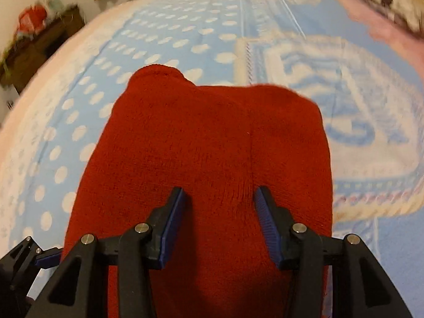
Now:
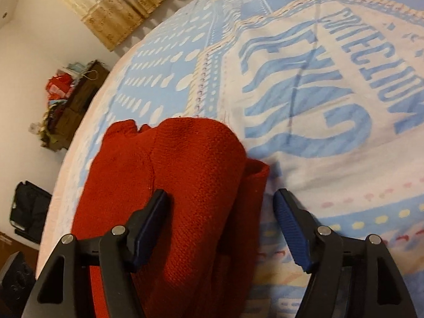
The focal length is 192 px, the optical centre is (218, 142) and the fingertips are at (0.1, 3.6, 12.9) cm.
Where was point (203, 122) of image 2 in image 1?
[305, 100]
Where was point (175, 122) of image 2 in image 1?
[274, 89]
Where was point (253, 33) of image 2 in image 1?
[295, 46]
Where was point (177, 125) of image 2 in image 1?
[279, 93]
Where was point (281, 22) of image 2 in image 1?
[316, 48]
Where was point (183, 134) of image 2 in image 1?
[287, 103]
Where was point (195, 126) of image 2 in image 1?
[298, 101]
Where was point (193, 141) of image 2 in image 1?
[299, 114]
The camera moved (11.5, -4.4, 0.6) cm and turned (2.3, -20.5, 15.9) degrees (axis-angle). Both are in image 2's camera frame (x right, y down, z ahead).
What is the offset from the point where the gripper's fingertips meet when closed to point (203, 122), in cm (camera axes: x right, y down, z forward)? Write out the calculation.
In image 1: (305, 100)
Lens distortion: large, but it mostly cancels out here
With the camera's turn undone = (305, 100) rotated by (-2.3, 20.5, -15.9) degrees = (386, 59)
Shift in x = 386 − 203 = 183 px
Pixels from centre = 386 − 218 = 168 px
Depth = (focal length × move right − pixels from centre × move ahead) / shift = (192 × 11.5 − 168 × 0.6) / 183 = (2208 − 100.8) / 183 = 2107.2 / 183 = 11.5 cm
Right of the camera = (x − centre x) × depth / focal length = (203 − 218) × 11.5 / 192 = -0.9 cm
Down from the camera = (y − centre y) × depth / focal length = (122 − 142) × 11.5 / 192 = -1.2 cm
Offset = (right, down, depth) − fingertips = (-0.9, -1.2, 11.5) − (0.1, 3.6, 12.9) = (-1.0, -4.8, -1.4) cm
Between the fingers? no
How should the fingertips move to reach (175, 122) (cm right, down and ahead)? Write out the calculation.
In image 1: (274, 89)
Lens distortion: small
With the camera's turn undone = (274, 89) rotated by (-2.3, 20.5, -15.9) degrees = (339, 63)
Shift in x = 339 − 175 = 164 px
Pixels from centre = 339 − 218 = 121 px
Depth = (focal length × move right − pixels from centre × move ahead) / shift = (192 × 11.5 − 121 × 0.6) / 164 = (2208 − 72.6) / 164 = 2135.4 / 164 = 13.0 cm
Right of the camera = (x − centre x) × depth / focal length = (175 − 218) × 13.0 / 192 = -2.9 cm
Down from the camera = (y − centre y) × depth / focal length = (122 − 142) × 13.0 / 192 = -1.4 cm
Offset = (right, down, depth) − fingertips = (-2.9, -1.4, 13.0) − (0.1, 3.6, 12.9) = (-3.0, -5.0, 0.1) cm
Between the fingers? no
